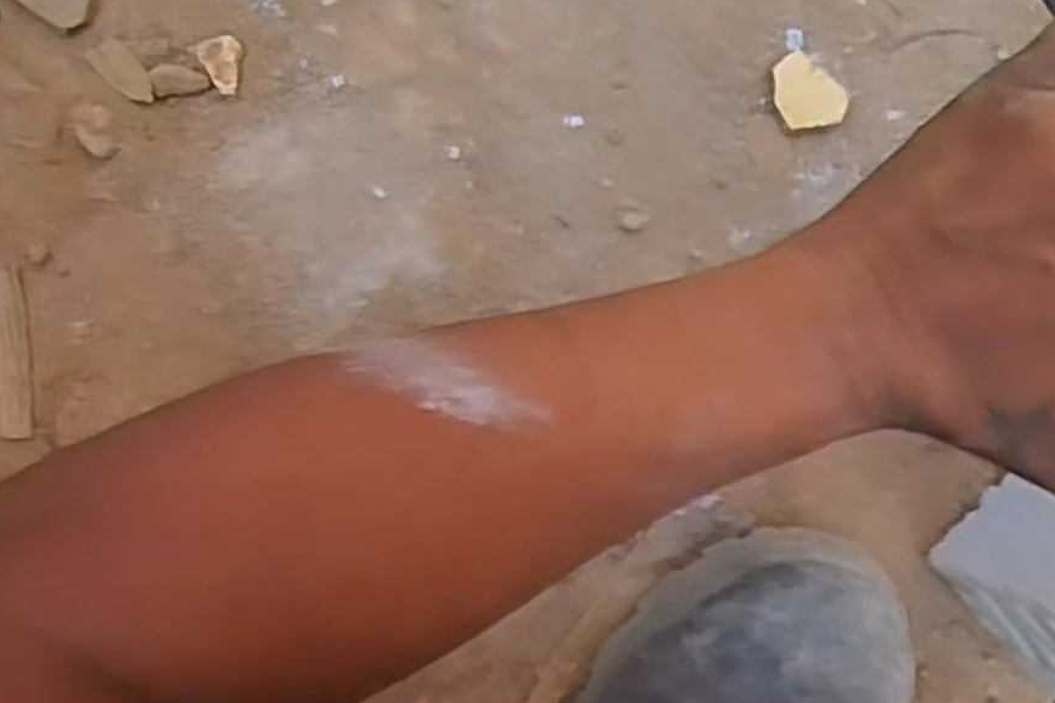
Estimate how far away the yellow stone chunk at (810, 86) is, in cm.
40.0
